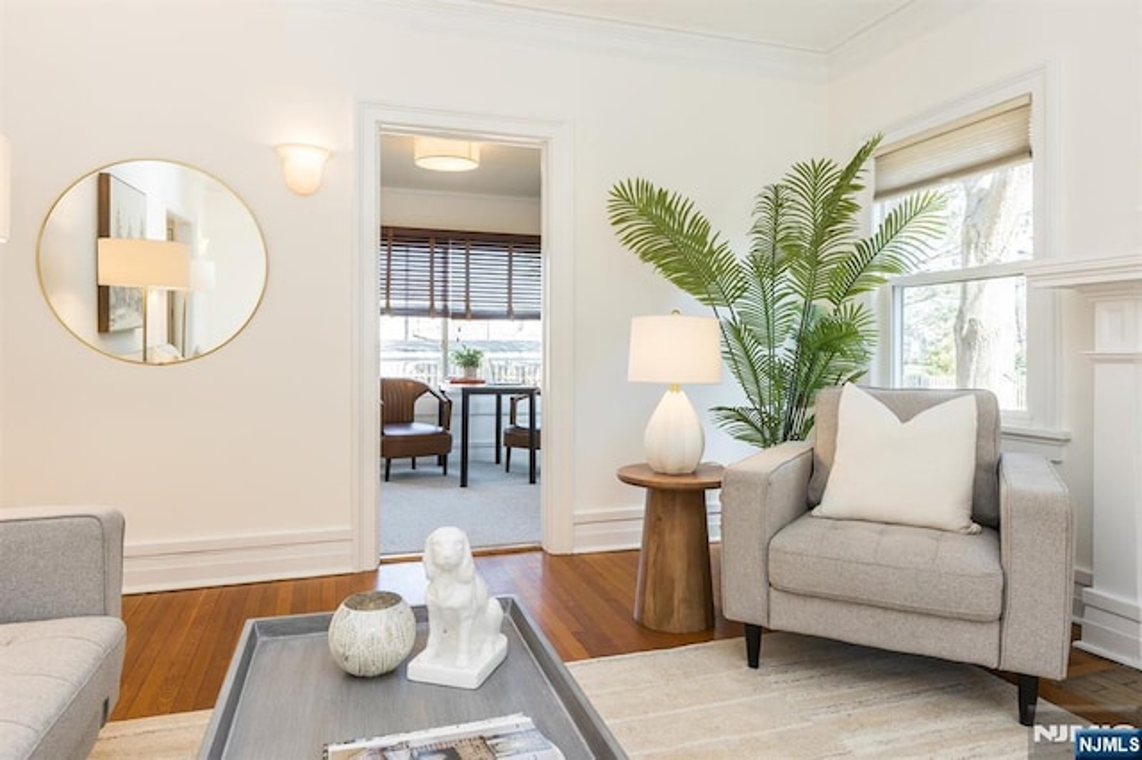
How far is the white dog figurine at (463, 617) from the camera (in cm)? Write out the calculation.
Edge pixels: (459, 528), (438, 685)
Physical span ≈ 29.7 cm
Apparent span = √((459 − 438)² + (685 − 528)²) = 158 px
Focal length ≈ 720 px
Distance from the camera = focal length × physical span ÷ apparent span = 720 × 29.7 ÷ 158 = 135.3 cm
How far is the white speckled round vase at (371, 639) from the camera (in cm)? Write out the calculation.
Edge pixels: (327, 636), (416, 636)
Physical span ≈ 16.3 cm
Apparent span = 416 − 327 = 89 px
Distance from the camera = focal length × physical span ÷ apparent span = 720 × 16.3 ÷ 89 = 131.9 cm
